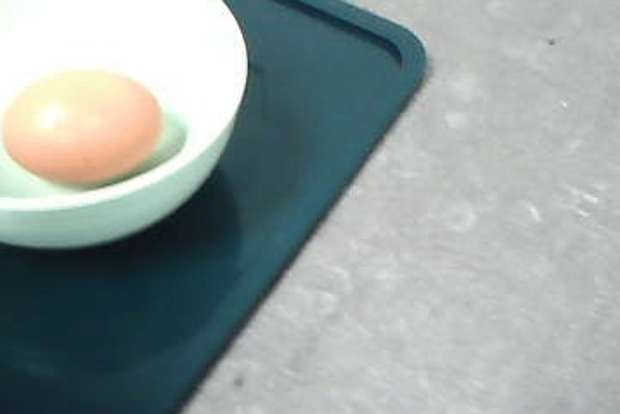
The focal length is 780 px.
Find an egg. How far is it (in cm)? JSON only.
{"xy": [78, 127], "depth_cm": 28.0}
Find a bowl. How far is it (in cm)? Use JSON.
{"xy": [2, 16], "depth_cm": 31.0}
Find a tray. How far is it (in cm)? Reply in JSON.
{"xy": [40, 366], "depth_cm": 27.1}
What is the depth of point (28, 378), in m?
0.268
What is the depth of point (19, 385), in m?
0.266
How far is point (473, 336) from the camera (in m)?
0.295
